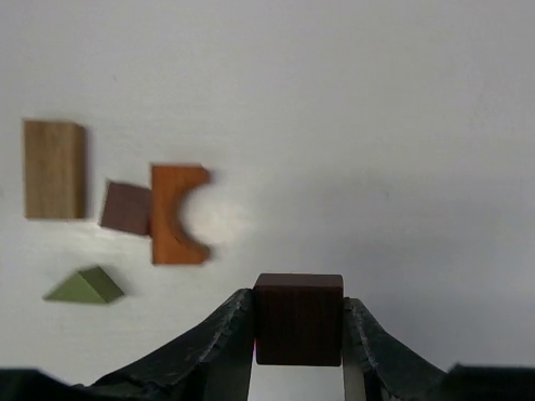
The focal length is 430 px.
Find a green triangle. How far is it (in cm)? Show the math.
Location: (89, 285)
Edges: (82, 303), (84, 269)
Apparent span = √((84 - 82)² + (303 - 269)²) = 34 px
Real span ≈ 2.0 cm
Depth = focal length · real span / apparent span = 430 · 2.0 / 34 = 25.3 cm
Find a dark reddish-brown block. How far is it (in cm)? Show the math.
Location: (129, 203)
Edges: (105, 203), (150, 212)
Apparent span = √((150 - 105)² + (212 - 203)²) = 46 px
Real span ≈ 2.8 cm
Depth = focal length · real span / apparent span = 430 · 2.8 / 46 = 26.2 cm
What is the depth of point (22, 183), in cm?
26.5
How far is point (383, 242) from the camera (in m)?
0.29
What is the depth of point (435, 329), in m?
0.30
